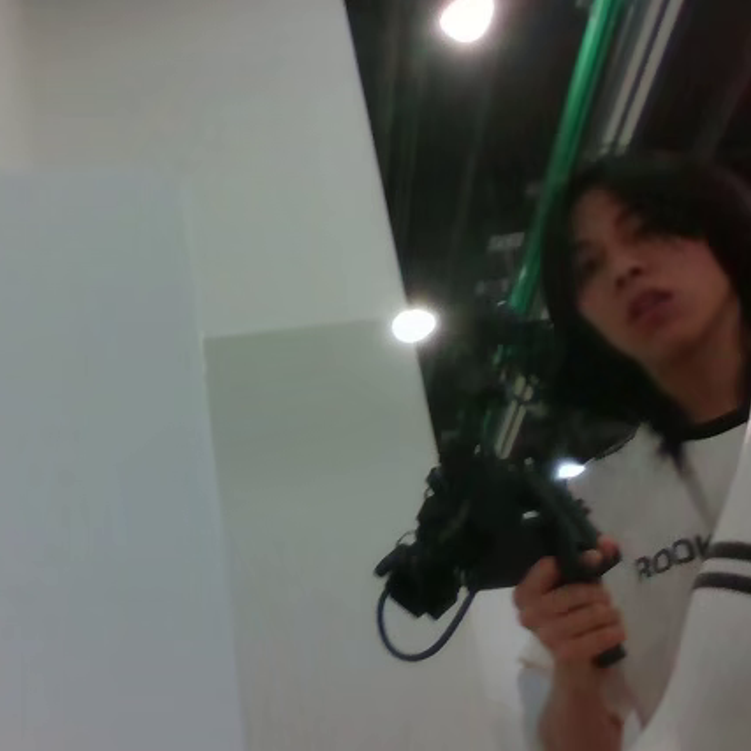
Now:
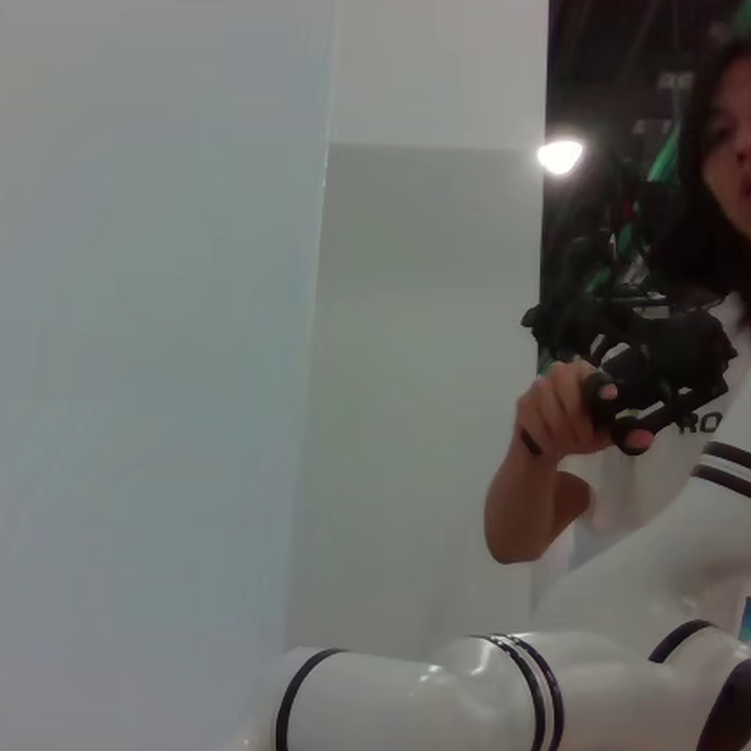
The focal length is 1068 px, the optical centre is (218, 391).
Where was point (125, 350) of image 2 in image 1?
[14, 591]
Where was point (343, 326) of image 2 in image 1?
[247, 521]
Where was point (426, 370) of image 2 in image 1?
[341, 552]
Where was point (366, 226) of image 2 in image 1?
[250, 415]
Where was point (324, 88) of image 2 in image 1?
[186, 273]
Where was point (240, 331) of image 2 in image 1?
[142, 544]
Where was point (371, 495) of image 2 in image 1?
[313, 700]
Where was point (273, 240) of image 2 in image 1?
[161, 436]
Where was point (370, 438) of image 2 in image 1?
[298, 637]
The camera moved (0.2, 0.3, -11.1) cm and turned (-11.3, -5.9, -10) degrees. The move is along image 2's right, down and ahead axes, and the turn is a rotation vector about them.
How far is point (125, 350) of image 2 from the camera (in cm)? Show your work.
In image 1: (14, 591)
Lens distortion: small
With the camera's turn undone = (14, 591) rotated by (11.3, 5.9, 10) degrees = (116, 350)
Shift in x = 116 − 125 = -9 px, too small to triangulate
Depth ≈ 96.7 cm
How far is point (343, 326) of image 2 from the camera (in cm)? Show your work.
In image 1: (247, 521)
Lens distortion: small
With the camera's turn undone = (247, 521) rotated by (11.3, 5.9, 10) degrees = (352, 323)
Shift in x = 352 − 343 = 9 px, too small to triangulate
Depth ≈ 193.1 cm
